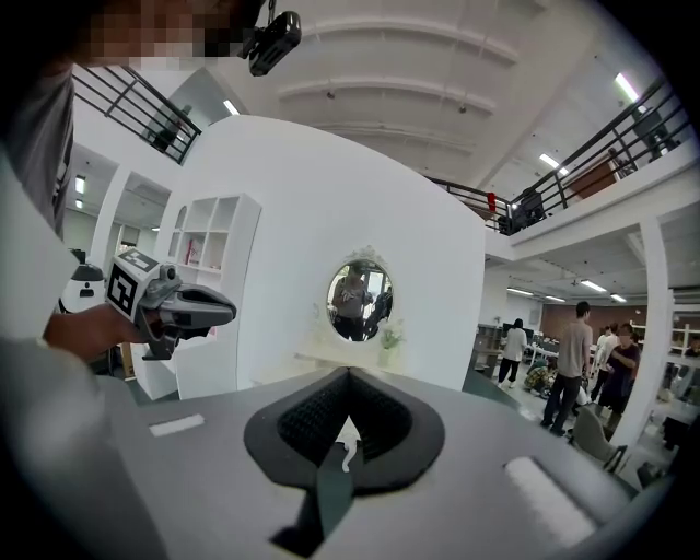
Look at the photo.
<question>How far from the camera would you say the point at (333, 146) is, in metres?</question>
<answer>1.235m</answer>
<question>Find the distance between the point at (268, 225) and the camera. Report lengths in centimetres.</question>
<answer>123.8cm</answer>
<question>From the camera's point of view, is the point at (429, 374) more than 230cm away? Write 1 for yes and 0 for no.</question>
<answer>0</answer>
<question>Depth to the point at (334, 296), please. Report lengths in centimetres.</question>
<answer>114.7cm</answer>
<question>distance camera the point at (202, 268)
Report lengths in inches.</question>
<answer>42.3in</answer>
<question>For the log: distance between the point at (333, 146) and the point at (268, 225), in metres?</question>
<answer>0.924m</answer>
